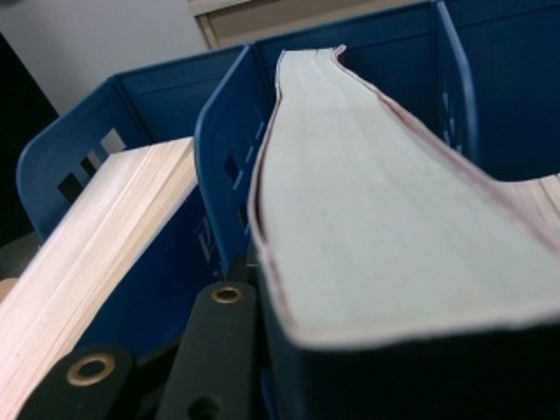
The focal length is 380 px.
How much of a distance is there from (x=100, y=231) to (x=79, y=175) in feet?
0.16

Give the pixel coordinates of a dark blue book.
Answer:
(406, 254)

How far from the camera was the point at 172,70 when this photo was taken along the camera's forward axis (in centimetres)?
19.7

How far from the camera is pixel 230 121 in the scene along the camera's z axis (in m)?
0.15

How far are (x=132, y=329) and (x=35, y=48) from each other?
5.498 ft

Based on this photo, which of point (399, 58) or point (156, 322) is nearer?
point (156, 322)

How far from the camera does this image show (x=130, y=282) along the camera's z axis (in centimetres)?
12.7

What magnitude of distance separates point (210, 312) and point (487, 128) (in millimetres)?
167

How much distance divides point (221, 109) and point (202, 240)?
0.193 ft

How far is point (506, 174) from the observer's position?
7.66 inches

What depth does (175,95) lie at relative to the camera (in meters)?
0.20

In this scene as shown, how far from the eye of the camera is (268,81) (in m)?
0.19

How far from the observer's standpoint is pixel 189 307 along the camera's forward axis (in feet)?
0.54

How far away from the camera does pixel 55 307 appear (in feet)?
0.40

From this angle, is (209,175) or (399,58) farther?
(399,58)

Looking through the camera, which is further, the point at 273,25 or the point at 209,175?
the point at 273,25

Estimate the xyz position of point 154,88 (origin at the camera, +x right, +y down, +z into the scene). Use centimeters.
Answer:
(-6.7, -6.5, 20.5)

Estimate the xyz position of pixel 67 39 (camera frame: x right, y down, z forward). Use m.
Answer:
(-0.771, -0.620, 1.382)
